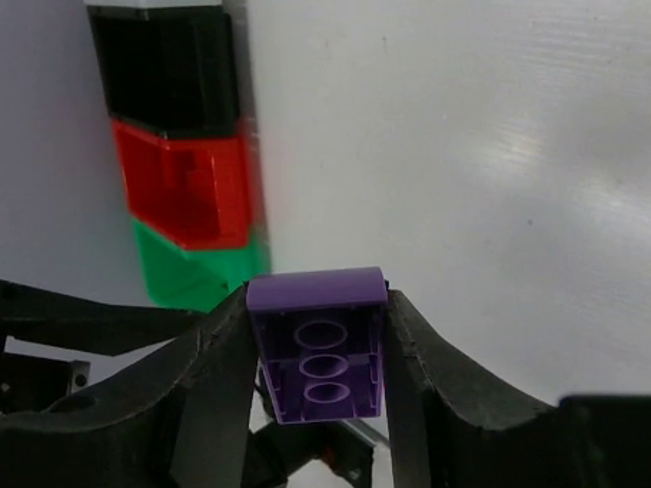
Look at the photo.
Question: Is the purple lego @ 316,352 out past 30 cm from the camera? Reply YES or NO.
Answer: NO

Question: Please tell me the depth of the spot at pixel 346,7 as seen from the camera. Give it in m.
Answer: 0.416 m

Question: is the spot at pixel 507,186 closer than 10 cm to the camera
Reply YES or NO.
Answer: NO

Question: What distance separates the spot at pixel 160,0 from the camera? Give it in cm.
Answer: 48.8 cm

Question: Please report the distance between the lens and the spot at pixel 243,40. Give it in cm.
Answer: 53.1 cm

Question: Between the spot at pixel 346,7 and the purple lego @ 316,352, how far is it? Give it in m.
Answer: 0.340 m

